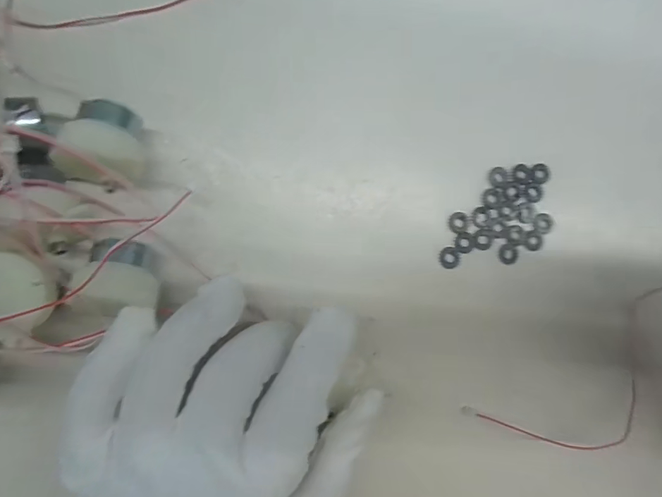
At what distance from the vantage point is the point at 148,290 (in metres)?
0.182

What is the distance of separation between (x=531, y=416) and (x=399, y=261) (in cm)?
10.1

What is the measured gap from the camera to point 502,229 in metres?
0.226

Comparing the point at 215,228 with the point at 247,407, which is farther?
the point at 215,228

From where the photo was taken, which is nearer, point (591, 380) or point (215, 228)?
point (215, 228)

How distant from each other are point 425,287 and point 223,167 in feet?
0.368

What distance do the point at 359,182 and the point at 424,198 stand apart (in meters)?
0.033

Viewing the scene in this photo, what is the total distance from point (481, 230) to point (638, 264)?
0.089m

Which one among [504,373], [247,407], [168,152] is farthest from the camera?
[504,373]

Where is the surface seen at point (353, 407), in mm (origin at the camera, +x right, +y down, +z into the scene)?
(9, 62, 181)

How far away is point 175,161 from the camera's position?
0.204 m

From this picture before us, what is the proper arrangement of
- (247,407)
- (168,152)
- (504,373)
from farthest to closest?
(504,373) → (168,152) → (247,407)

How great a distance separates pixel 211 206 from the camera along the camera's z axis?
0.207 meters

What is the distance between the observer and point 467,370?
8.71 inches

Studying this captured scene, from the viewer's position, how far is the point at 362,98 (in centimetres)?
22.3

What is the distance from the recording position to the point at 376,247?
0.215 metres

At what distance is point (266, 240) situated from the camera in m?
0.210

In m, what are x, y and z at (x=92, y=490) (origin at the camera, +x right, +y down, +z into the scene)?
(-0.083, 0.084, 0.165)

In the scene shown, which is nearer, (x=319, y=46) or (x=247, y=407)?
(x=247, y=407)

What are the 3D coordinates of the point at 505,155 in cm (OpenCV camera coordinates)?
(9.0, -4.8, 22.9)

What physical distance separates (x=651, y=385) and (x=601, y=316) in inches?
1.68

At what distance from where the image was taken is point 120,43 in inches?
7.81

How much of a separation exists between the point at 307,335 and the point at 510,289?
0.369ft
